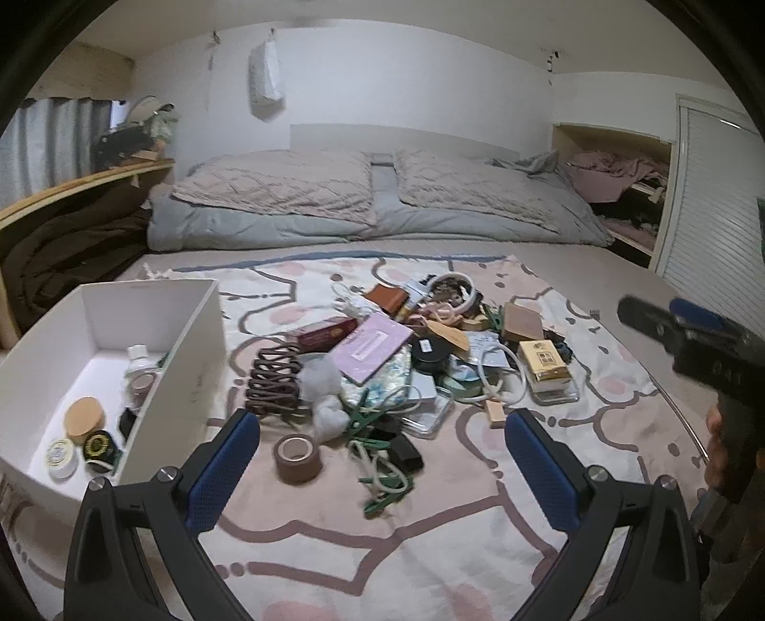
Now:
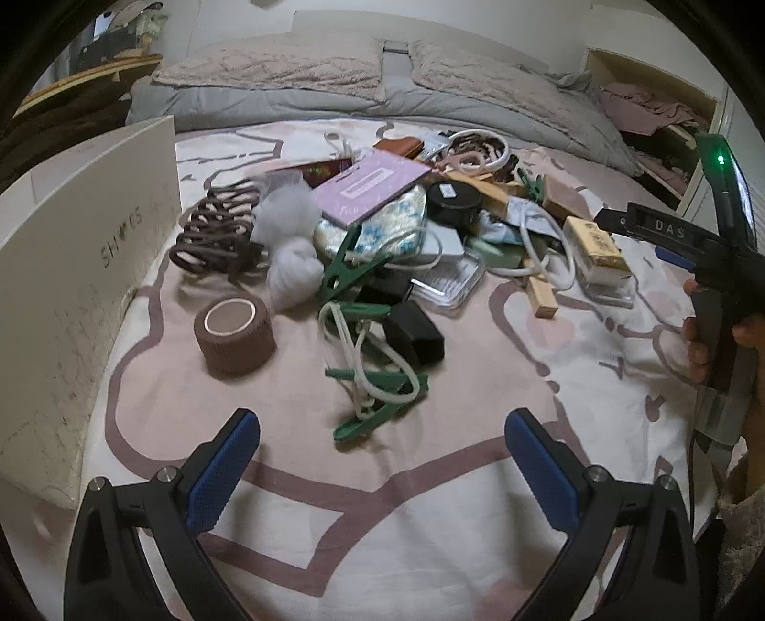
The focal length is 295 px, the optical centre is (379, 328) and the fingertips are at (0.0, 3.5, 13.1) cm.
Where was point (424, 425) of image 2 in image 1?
[412, 503]
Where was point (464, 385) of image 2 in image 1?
[436, 479]
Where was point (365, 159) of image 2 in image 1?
[367, 321]
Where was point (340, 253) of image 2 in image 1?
[357, 407]
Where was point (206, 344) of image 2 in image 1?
[282, 465]
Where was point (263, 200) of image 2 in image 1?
[302, 368]
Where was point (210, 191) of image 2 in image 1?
[259, 351]
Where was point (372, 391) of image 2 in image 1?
[382, 488]
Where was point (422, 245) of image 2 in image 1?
[408, 396]
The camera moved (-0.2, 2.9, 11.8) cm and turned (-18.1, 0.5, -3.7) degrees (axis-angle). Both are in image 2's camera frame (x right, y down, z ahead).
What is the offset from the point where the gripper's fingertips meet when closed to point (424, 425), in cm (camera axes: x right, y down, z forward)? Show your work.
Same point in image 1: (412, 503)
Lens distortion: too large to triangulate
Depth by eye: about 13.1 cm
Right of the camera: about 2.1 cm
Down from the camera: about 4.6 cm
Offset = (right, down, depth) - fingertips = (2.1, 4.6, 13.1) - (0.0, 3.5, 13.1) = (2.1, 1.1, 0.0) cm
Would closing now pinch that exact spot? maybe
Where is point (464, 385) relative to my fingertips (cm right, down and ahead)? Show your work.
Same point in image 1: (436, 479)
Lens distortion: too large to triangulate
Depth by eye: about 14.8 cm
Right of the camera: about 4.4 cm
Down from the camera: about 3.0 cm
Offset = (right, down, depth) - fingertips = (4.4, 3.0, 14.8) - (0.0, 3.5, 13.1) = (4.4, -0.5, 1.7) cm
Would closing now pinch that exact spot? no
